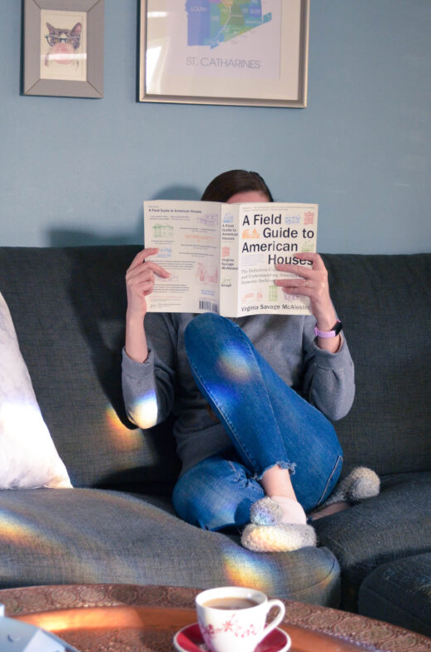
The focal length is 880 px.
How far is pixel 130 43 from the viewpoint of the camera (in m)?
2.30

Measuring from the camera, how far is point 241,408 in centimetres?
165

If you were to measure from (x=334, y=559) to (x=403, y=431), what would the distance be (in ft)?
1.96

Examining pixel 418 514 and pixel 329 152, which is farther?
pixel 329 152

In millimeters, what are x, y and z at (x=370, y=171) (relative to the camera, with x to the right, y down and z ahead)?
(440, -436, 2510)

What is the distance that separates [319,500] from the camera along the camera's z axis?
182 cm

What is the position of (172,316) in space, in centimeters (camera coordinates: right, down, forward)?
(-10, -2, 204)

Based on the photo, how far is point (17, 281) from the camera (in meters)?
1.96

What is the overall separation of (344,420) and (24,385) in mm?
739

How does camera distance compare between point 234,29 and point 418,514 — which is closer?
point 418,514

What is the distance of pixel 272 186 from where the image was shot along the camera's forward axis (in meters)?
2.44

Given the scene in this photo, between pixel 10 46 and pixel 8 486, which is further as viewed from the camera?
pixel 10 46

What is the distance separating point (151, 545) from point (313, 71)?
4.91 feet

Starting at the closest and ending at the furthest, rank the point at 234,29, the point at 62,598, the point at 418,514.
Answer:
the point at 62,598
the point at 418,514
the point at 234,29

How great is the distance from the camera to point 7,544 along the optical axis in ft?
4.55

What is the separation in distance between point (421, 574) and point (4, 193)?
1.42 metres

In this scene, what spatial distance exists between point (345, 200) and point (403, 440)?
0.76m

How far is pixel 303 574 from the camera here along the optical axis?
146cm

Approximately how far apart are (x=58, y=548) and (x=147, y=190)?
1189 mm

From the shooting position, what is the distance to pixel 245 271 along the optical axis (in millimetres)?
1794

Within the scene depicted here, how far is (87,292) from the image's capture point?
2.00 meters

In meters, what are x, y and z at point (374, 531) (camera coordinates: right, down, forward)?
(0.29, 0.37, 1.60)

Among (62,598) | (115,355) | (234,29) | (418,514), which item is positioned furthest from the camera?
(234,29)
